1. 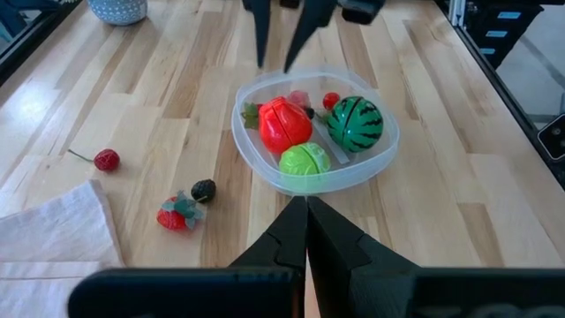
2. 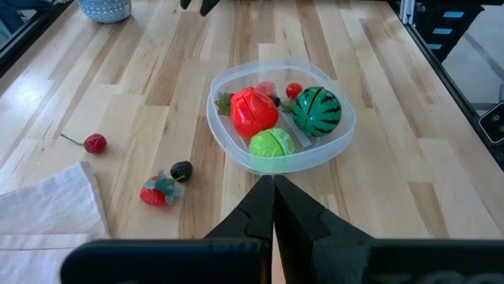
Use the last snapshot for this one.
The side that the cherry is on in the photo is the left.
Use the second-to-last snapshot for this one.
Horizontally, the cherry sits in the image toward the left.
